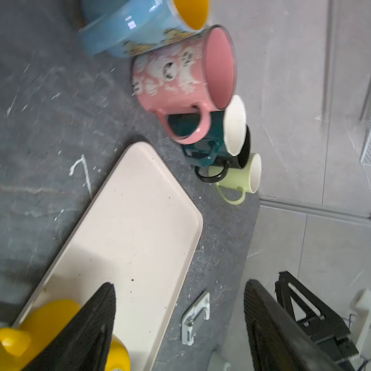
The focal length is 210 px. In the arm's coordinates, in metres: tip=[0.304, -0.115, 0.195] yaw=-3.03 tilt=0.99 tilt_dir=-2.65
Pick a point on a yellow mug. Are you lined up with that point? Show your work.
Yellow mug: at (38, 331)
Spot straight below the gripper: (19, 216)
Gap right in the image ≈ -0.005 m, after correcting for the viewing angle (in raw pixels, the point is right of the landing spot)
Gap up in the image ≈ -0.094 m
Image right, in the arm's axes = (cos(yaw), sin(yaw)) = (cos(-3.03), sin(-3.03)) = (-0.994, -0.111)
Image up, in the arm's axes = (-sin(yaw), cos(yaw)) = (0.111, -0.994)
Move = gap right * image right + gap up * image up = -0.005 * (-0.994, -0.111) + (-0.094) * (0.111, -0.994) = (-0.005, 0.094) m
Target = tip + move = (0.304, -0.115) + (-0.005, 0.094) = (0.299, -0.021) m
Distance to move = sqrt((-0.005)^2 + 0.094^2) = 0.094 m
Lined up (within 0.02 m)? 0.094 >= 0.02, so no
